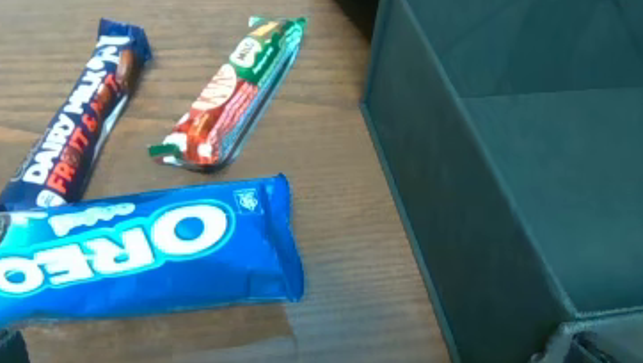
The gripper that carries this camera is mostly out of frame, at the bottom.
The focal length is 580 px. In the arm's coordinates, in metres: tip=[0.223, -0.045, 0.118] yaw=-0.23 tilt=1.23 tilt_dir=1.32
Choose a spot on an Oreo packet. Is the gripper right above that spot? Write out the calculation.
Oreo packet: pixel (185, 248)
Where the gripper would land: below the picture
Error right in the picture ≈ -0.033 m
Error up in the picture ≈ 0.086 m
Picture right, in the arm's axes = (cos(yaw), sin(yaw)) = (cos(-0.23), sin(-0.23)) = (0.974, -0.228)
Picture up, in the arm's axes = (-sin(yaw), cos(yaw)) = (0.228, 0.974)
Move = error right * picture right + error up * picture up = -0.033 * (0.974, -0.228) + 0.086 * (0.228, 0.974) = (-0.013, 0.091) m
New position = tip + move = (0.223, -0.045) + (-0.013, 0.091) = (0.210, 0.046) m
Length of the move = sqrt((-0.013)^2 + 0.091^2) = 0.092 m
Lined up (within 0.02 m)? 0.092 >= 0.02, so no
